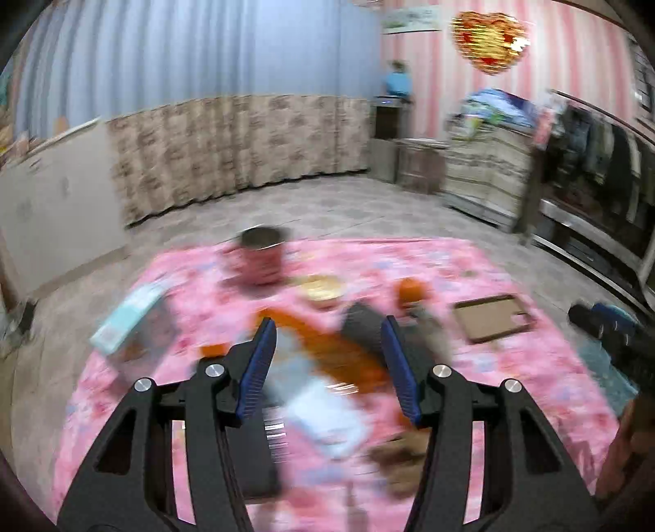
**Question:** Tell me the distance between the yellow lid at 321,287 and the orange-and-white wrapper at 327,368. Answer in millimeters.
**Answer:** 143 mm

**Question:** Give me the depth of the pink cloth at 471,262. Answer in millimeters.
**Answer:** 433 mm

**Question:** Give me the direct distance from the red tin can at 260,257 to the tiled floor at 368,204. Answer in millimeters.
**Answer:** 1846 mm

